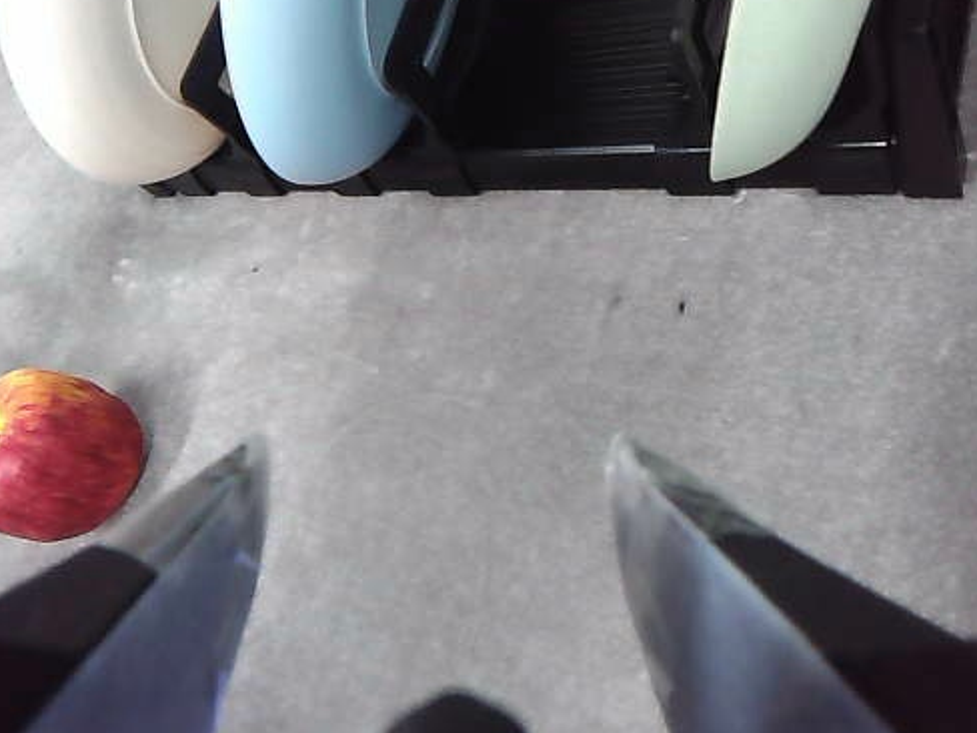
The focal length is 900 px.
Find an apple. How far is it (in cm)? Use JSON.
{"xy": [43, 451], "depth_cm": 36.9}
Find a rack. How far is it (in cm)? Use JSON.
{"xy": [587, 73], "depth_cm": 37.0}
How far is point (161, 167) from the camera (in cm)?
41.2
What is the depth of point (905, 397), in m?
0.257
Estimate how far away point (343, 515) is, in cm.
34.4
